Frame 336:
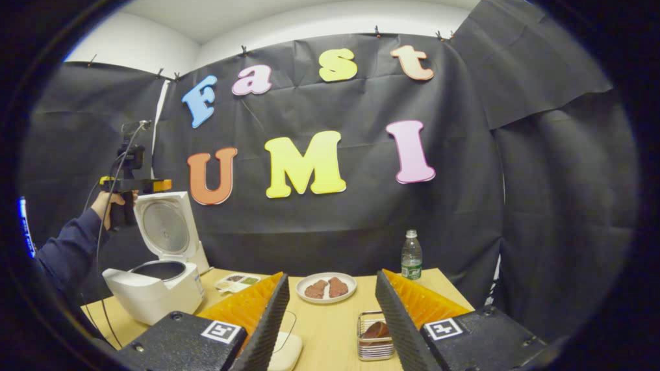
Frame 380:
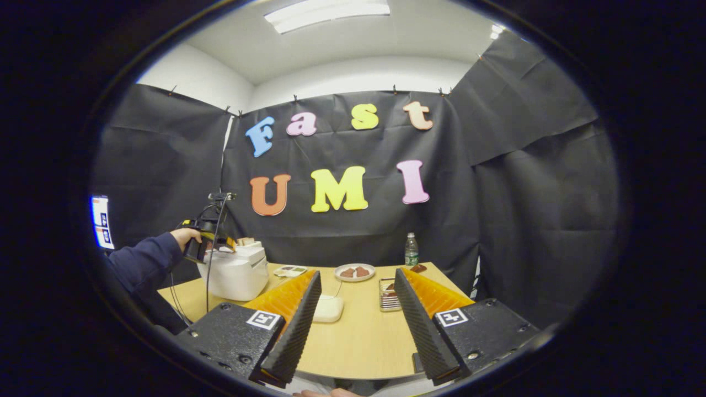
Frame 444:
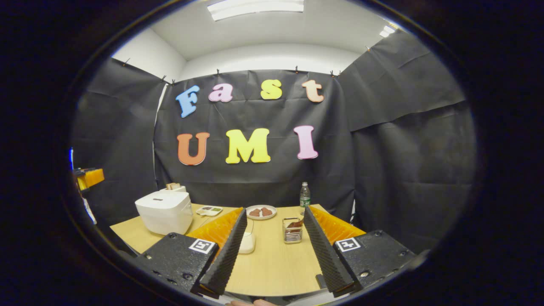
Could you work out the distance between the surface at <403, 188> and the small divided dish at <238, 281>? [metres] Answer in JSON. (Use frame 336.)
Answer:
{"answer_m": 0.798}
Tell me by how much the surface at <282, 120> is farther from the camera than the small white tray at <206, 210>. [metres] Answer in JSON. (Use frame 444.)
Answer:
{"answer_m": 0.332}
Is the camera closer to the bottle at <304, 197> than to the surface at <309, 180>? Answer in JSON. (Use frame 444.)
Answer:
{"answer": true}
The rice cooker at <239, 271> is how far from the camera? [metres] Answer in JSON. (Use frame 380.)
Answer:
{"answer_m": 0.428}
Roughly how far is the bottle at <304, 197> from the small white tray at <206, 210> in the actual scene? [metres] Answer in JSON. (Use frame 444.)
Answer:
{"answer_m": 0.654}
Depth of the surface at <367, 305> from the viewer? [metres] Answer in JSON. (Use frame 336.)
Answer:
{"answer_m": 0.499}
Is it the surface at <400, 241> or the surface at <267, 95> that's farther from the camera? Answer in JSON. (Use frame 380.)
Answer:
{"answer": "surface at <267, 95>"}
